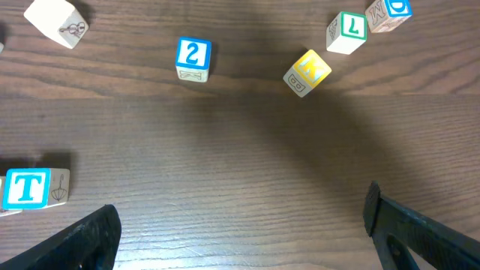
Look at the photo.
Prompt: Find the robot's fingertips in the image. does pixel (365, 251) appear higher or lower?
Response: lower

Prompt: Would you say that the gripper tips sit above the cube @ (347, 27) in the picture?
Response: no

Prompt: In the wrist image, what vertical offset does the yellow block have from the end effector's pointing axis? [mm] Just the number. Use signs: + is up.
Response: 33

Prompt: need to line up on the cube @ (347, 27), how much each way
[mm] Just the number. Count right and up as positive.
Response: (113, 68)

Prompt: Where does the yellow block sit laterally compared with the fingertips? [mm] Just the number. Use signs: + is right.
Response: 70

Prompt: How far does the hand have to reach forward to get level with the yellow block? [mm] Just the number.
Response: 171

